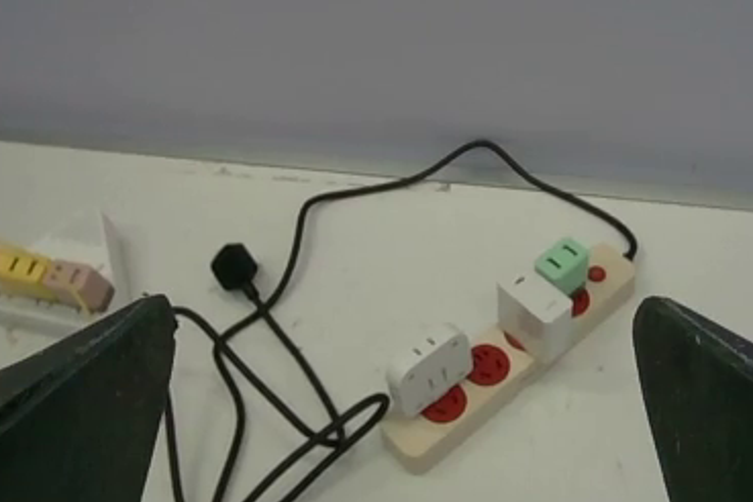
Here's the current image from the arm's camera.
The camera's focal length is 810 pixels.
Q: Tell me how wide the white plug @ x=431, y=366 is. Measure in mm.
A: Somewhere near 66 mm.
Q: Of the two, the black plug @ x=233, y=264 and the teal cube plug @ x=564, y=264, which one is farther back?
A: the black plug
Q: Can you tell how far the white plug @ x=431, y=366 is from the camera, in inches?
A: Somewhere near 22 in.
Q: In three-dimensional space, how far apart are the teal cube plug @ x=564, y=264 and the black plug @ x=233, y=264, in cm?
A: Estimated: 29 cm.
